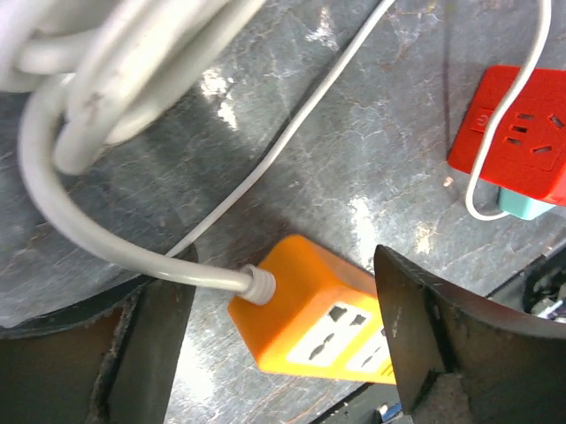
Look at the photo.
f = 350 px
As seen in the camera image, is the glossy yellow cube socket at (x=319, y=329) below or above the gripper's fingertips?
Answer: below
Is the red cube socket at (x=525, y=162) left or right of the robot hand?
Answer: right
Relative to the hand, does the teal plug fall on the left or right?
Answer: right
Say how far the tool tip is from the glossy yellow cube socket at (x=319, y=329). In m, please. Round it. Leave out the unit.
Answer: 0.03
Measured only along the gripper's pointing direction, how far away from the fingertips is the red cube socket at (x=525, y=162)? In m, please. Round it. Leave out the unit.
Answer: 0.05
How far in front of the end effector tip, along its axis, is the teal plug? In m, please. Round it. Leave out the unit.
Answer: 0.07
